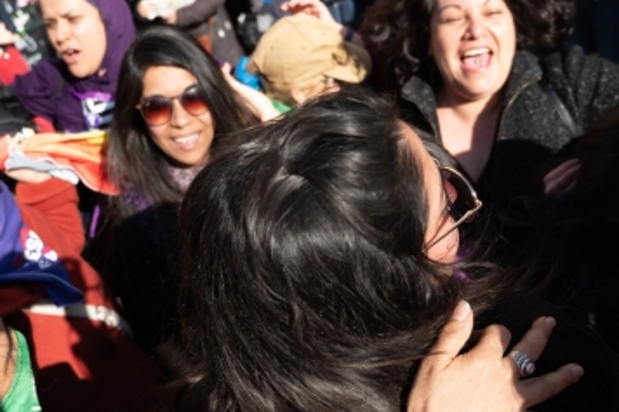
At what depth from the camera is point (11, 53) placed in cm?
437

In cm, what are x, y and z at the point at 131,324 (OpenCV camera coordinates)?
(-67, 44, 225)

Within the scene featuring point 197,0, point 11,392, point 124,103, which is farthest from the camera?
point 197,0

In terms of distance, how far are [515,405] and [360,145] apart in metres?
0.53

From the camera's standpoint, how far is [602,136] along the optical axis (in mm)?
1816

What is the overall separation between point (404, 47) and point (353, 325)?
175cm

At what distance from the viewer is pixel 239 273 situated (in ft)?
3.38

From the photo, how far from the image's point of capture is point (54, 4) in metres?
2.86

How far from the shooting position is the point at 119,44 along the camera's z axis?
3001 millimetres

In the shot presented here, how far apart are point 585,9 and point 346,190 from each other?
401 cm

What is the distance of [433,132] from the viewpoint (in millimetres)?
2388

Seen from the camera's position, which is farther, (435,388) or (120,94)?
(120,94)

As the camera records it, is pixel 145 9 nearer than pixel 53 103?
No

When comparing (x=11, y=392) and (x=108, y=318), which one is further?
(x=108, y=318)

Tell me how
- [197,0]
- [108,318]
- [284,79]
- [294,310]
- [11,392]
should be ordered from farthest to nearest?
[197,0], [284,79], [108,318], [11,392], [294,310]

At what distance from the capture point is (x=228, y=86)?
7.77ft

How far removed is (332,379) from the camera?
105 centimetres

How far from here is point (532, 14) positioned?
2.44 m

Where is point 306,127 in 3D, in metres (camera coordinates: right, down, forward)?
(-0.01, -0.14, 1.13)

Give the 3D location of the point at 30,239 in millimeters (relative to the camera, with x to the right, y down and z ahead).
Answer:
(-898, 106, 1929)

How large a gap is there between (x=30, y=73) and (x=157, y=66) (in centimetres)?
130

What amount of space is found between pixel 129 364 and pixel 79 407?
0.20 metres

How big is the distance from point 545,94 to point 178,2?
124 inches
